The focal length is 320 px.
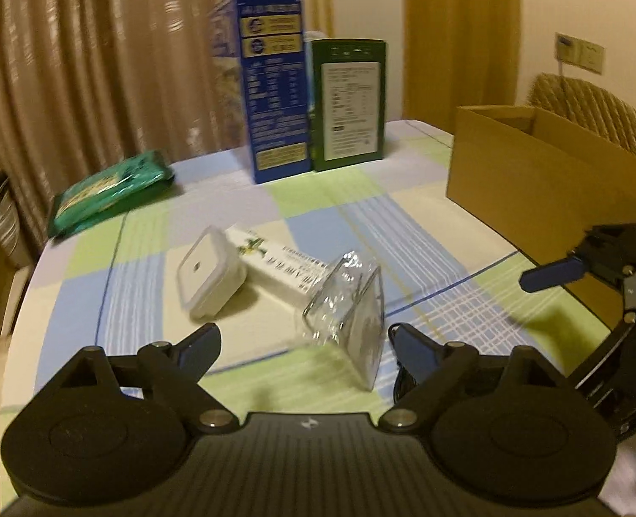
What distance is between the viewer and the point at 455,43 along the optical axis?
58.5 centimetres

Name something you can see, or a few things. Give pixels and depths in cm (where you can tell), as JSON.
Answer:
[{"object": "blue carton", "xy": [274, 87], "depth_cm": 35.8}, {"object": "black cable", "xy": [402, 376]}]

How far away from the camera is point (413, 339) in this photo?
11.7 cm

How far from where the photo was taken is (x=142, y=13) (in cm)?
80.2

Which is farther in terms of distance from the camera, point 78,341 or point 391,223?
point 391,223

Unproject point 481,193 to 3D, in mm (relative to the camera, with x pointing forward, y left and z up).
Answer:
(332, -194, 76)

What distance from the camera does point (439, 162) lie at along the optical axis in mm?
482

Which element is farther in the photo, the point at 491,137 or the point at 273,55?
the point at 273,55

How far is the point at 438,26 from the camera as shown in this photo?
1.781 ft

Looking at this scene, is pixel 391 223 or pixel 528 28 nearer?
pixel 391 223

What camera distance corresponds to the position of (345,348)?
169mm

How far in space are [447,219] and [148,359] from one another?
35.0cm

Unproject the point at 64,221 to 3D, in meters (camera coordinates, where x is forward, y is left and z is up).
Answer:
(0.335, 0.353, 0.050)

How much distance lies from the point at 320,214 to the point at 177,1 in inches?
46.24

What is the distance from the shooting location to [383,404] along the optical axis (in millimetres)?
192

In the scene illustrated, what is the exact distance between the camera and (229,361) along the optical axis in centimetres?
22.0

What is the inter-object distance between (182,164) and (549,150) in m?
0.545

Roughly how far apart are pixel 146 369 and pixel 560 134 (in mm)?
549
